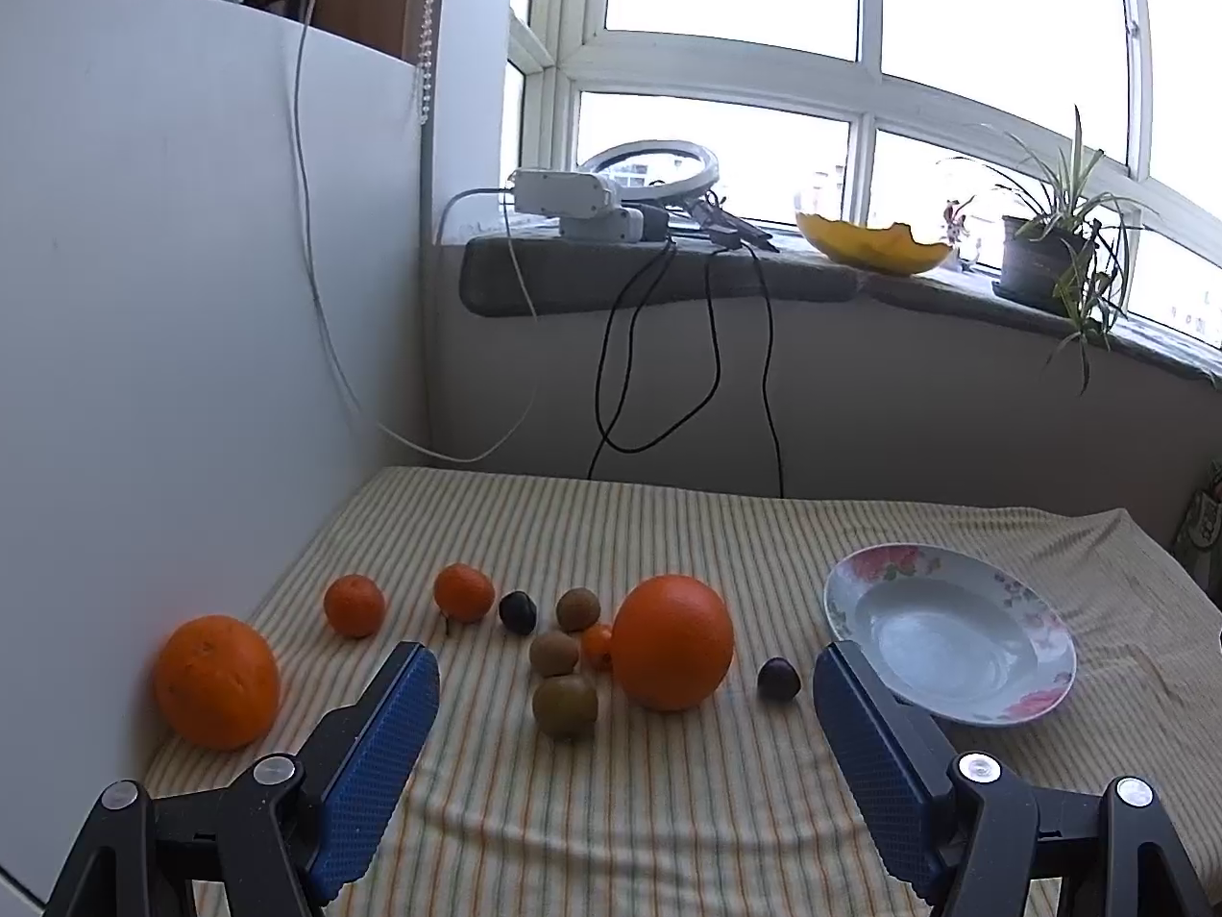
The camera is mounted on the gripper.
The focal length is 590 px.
**Question:** In a mirror-image copy of the picture, is the big orange at (672, 631) farther right than the small fruit at (352, 601)?
**Answer:** no

**Question:** With pixel x growing to the right, is the x of the big orange at (672, 631) minus the x of the small fruit at (352, 601) positive or negative?
**Answer:** positive

